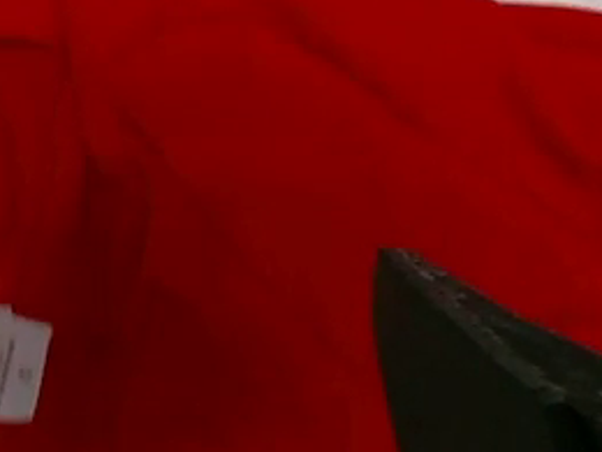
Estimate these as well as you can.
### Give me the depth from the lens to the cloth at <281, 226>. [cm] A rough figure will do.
The depth is 26 centimeters.

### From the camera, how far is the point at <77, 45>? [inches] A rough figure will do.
Roughly 10 inches.

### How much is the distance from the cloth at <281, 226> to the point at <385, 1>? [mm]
Looks like 68 millimeters.

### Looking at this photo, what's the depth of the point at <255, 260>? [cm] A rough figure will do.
26 centimeters.

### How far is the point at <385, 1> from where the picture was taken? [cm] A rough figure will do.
25 centimeters, roughly.

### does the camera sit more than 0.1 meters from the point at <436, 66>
Yes.

